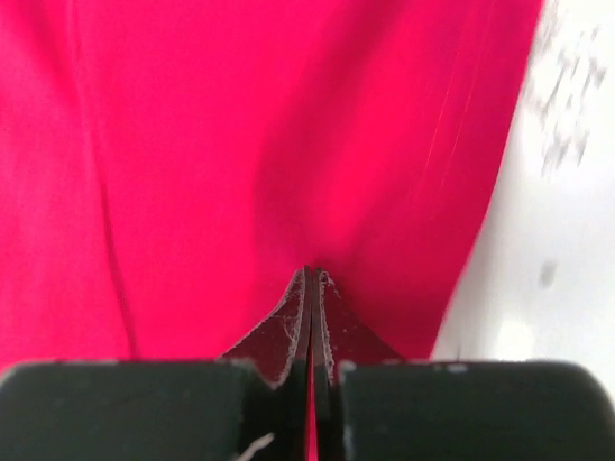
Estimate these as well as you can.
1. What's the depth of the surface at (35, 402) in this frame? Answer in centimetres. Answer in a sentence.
Looking through the camera, the surface at (35, 402) is about 3.3 centimetres away.
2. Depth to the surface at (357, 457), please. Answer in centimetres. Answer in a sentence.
The camera sees the surface at (357, 457) at a depth of 3.1 centimetres.
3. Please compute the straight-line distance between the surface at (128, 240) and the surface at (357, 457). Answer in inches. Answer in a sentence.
The surface at (128, 240) and the surface at (357, 457) sit about 5.5 inches from each other.
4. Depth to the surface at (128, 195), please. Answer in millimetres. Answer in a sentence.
The camera sees the surface at (128, 195) at a depth of 153 millimetres.
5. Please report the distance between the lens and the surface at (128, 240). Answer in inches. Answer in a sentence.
The depth of the surface at (128, 240) is 6.0 inches.
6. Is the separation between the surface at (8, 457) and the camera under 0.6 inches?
no
